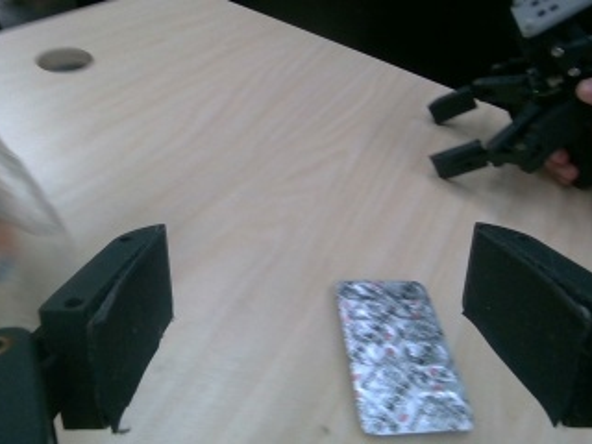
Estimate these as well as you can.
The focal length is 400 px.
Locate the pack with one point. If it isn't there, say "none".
[404, 354]
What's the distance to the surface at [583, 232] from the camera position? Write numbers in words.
thirty-two centimetres
